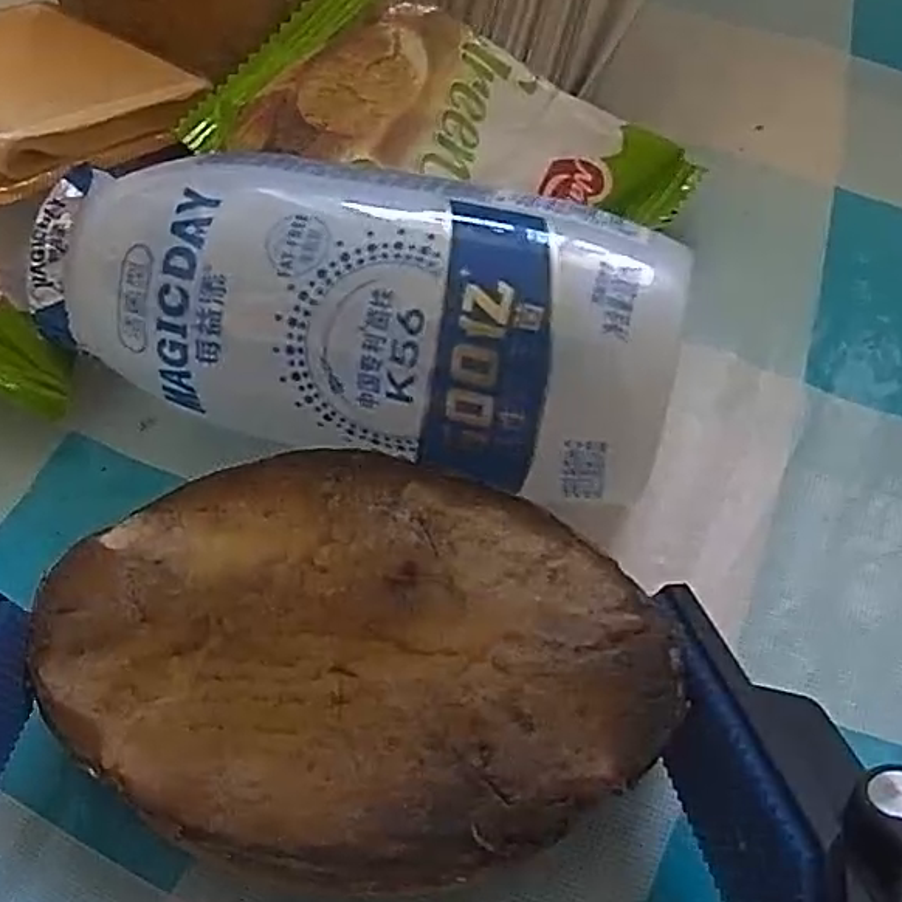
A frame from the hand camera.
Would moving the white plastic bottle at (478, 333) a bit to the left, as the camera sees it, bring it sideways closer to the brown half potato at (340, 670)?
a: no
b: yes
b: yes

Suppose the camera were aimed squarely at the white plastic bottle at (478, 333). Which way, left or right, should it pan to center the brown half potato?
a: left
b: right
a: left

If the photo were a map with north at the top, would the brown half potato be south of the white plastic bottle at (478, 333)?
a: no
b: yes
b: yes

